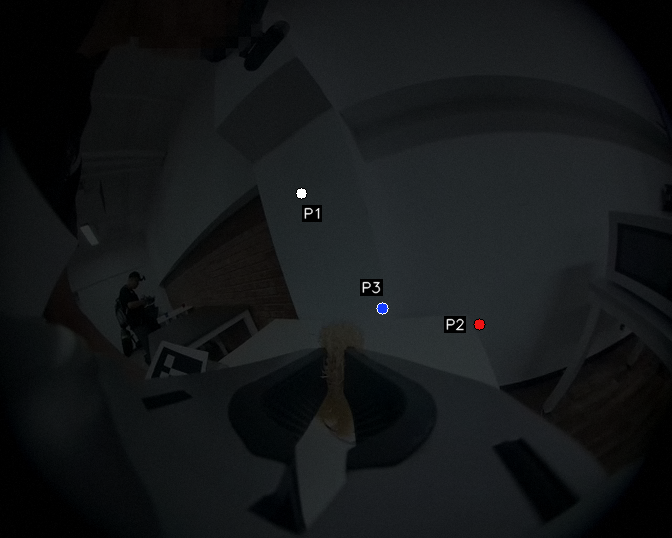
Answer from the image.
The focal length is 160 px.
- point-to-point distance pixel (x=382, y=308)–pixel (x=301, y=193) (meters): 0.46
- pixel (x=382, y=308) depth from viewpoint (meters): 0.50
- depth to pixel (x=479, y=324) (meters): 0.52
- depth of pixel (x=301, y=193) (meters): 0.48
